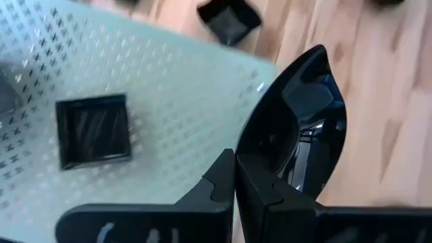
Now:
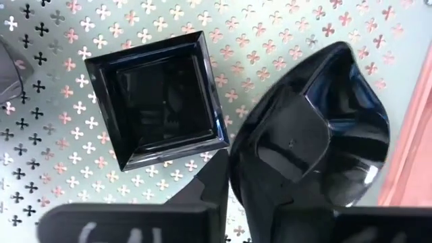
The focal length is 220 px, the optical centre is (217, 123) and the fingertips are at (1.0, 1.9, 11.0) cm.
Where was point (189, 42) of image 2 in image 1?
[119, 98]
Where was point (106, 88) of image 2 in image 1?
[65, 119]
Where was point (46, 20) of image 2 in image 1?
[40, 78]
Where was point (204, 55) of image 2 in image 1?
[127, 106]
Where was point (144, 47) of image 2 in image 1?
[92, 99]
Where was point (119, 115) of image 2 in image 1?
[68, 136]
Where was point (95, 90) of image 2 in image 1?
[58, 119]
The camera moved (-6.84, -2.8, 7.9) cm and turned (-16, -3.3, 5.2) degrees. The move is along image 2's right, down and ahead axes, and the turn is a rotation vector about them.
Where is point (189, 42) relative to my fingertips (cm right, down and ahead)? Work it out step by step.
Match in image 1: (119, 98)
Lens distortion: small
Without the rotation = (119, 98) rotated by (16, 3.3, -5.2) degrees = (123, 43)
Disparity in x = 123 - 189 = -66 px
Pixels from centre = 123 - 217 = -94 px
Depth = (focal length · move right - pixels from centre · move ahead) / disparity = (220 · (-6.84) - (-94) · 7.9) / (-66) = (-1504.8 - (-742.6)) / (-66) = -762.2 / (-66) = 11.5 cm
Right of the camera = (x - centre x) · depth / focal length = (189 - 217) · 11.5 / 220 = -1.5 cm
Down from the camera = (y - centre y) · depth / focal length = (42 - 123) · 11.5 / 220 = -4.2 cm
From the fingertips = (right, down, depth) - fingertips = (-1.5, -4.2, 11.5) - (1.0, 1.9, 11.0) = (-2.5, -6.1, 0.5) cm
Between the fingers? no
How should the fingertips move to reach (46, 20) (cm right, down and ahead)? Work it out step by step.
Match in image 1: (40, 78)
Lens distortion: small
Without the rotation = (40, 78) rotated by (16, 3.3, -5.2) degrees = (39, 29)
Disparity in y = 29 - 20 = 9 px, too small to triangulate
Estimated depth ≈ 11.8 cm
Right of the camera = (x - centre x) · depth / focal length = (46 - 217) · 11.8 / 220 = -9.2 cm
Down from the camera = (y - centre y) · depth / focal length = (20 - 123) · 11.8 / 220 = -5.5 cm
From the fingertips = (right, down, depth) - fingertips = (-9.2, -5.5, 11.8) - (1.0, 1.9, 11.0) = (-10.2, -7.4, 0.8) cm
Between the fingers? no
